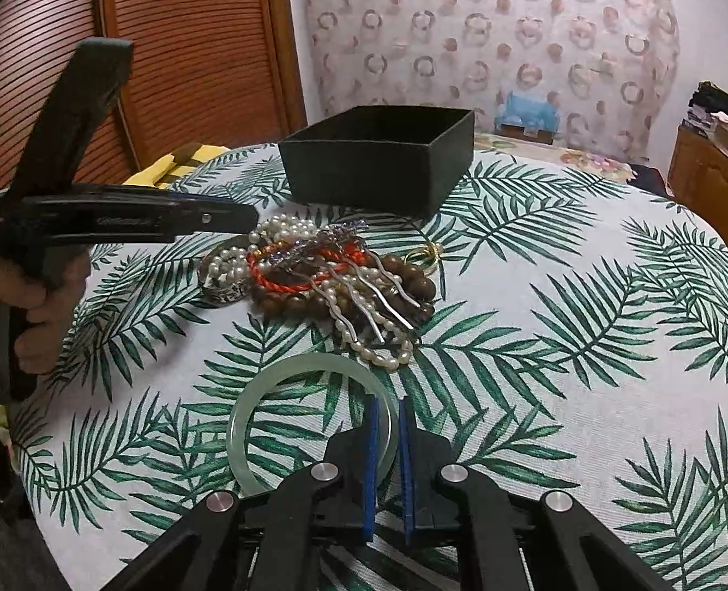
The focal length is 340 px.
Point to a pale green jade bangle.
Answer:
[302, 370]

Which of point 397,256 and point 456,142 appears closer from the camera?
point 397,256

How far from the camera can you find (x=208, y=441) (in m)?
0.129

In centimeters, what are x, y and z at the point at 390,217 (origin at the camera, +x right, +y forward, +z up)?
(1.9, 24.2, 5.7)

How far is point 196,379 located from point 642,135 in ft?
7.568

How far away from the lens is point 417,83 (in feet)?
5.914

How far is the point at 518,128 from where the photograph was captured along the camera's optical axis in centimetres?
158.0

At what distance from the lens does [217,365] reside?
162 millimetres

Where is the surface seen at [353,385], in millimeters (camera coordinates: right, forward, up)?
(-5, 143, -39)

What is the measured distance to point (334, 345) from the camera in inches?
6.37

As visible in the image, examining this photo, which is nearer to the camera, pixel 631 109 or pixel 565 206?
pixel 565 206

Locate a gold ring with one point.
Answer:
(428, 254)

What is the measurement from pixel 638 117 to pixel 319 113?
213.8 cm

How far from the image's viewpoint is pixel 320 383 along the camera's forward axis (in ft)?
0.480

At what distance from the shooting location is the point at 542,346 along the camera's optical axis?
14.3cm

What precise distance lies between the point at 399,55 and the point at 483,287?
85.05 inches

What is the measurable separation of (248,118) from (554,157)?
1168mm

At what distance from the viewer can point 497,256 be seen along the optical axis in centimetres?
19.5

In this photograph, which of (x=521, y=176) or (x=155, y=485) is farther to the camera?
(x=521, y=176)

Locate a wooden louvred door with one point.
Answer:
(184, 49)
